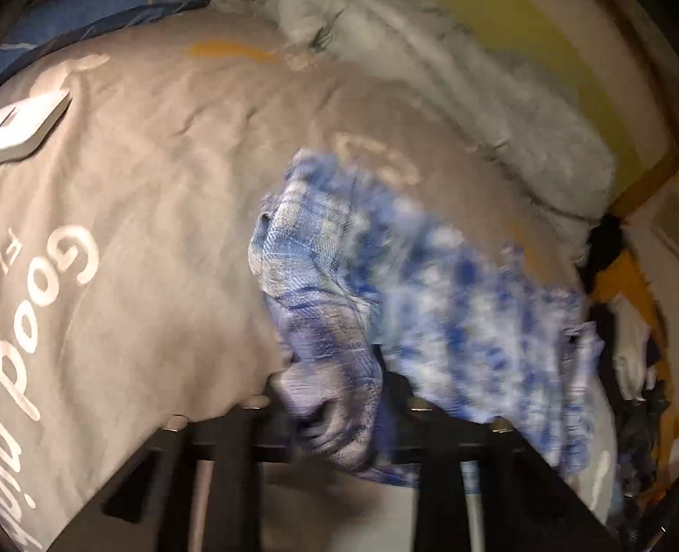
<question>Please verify whether the lens is less than 87 millimeters from the surface at 297,224. (yes/no)</question>
<answer>No</answer>
<question>What is the direct line distance between the surface at 395,186 and the surface at 183,178? Use mm.</question>
<answer>208</answer>
<question>How far from the camera would you say the surface at 375,368 is? Use mm.</question>
<answer>100</answer>
